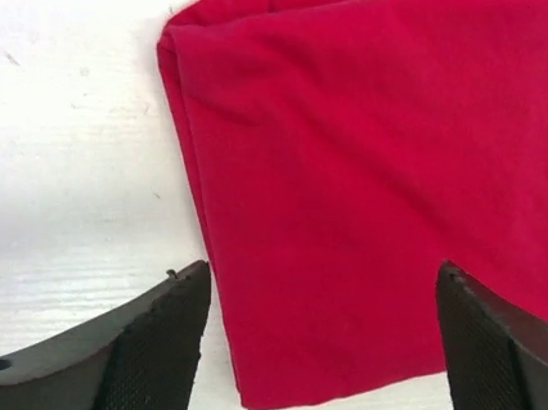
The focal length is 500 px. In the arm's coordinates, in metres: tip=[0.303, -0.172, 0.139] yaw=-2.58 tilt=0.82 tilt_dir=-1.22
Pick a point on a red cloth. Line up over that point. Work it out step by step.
Red cloth: at (369, 140)
Going straight down, the gripper lands at: (277, 254)
Offset right in the image ≈ 0.046 m
Offset up in the image ≈ 0.058 m
Image right, in the arm's axes = (cos(yaw), sin(yaw)) = (cos(-2.58), sin(-2.58)) = (-0.846, -0.533)
Image up, in the arm's axes = (-sin(yaw), cos(yaw)) = (0.533, -0.846)
Move = offset right · image right + offset up · image up = 0.046 · (-0.846, -0.533) + 0.058 · (0.533, -0.846) = (-0.008, -0.074) m
Goal = tip + move = (0.303, -0.172) + (-0.008, -0.074) = (0.295, -0.246) m
Distance to move = √((-0.008)² + (-0.074)²) = 0.074 m
Lined up already (within 0.02 m)? 0.074 ≥ 0.02, so no
